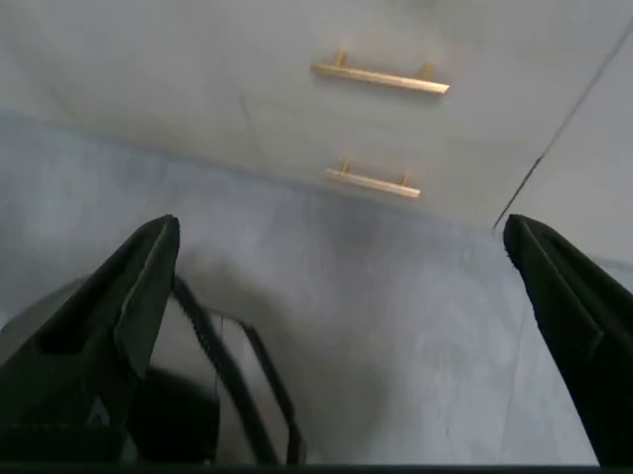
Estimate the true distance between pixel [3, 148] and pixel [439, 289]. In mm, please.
1031

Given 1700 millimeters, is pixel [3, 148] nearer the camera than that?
yes

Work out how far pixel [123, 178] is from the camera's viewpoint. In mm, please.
940

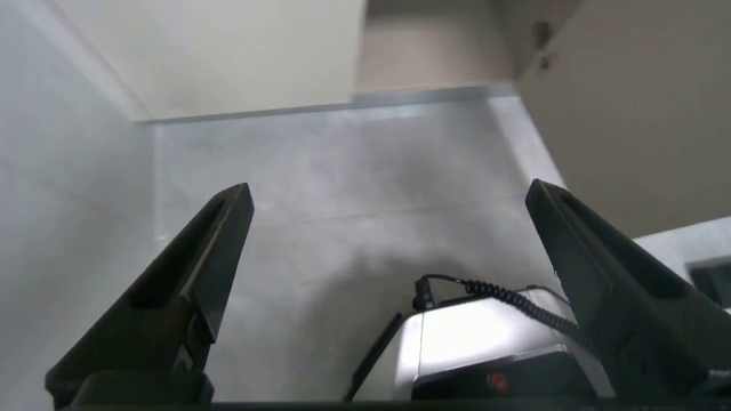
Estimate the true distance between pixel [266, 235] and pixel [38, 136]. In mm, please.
429

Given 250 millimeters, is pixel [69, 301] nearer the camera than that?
no

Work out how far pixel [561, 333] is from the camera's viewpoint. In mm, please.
571

